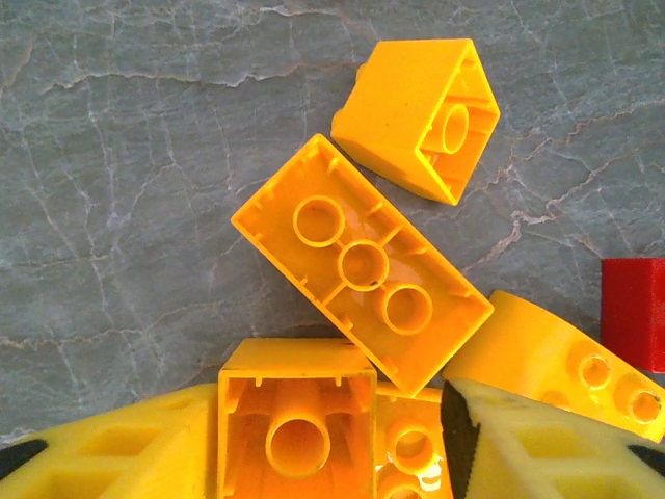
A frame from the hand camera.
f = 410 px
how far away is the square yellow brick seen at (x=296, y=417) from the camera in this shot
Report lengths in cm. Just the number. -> 7.8
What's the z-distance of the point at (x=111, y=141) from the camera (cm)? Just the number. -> 12.2
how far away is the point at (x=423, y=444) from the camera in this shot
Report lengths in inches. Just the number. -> 4.5
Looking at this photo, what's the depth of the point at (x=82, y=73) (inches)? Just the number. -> 4.8
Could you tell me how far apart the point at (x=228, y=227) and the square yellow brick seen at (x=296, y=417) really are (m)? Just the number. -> 0.065
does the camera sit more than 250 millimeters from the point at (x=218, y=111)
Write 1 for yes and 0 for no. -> 0
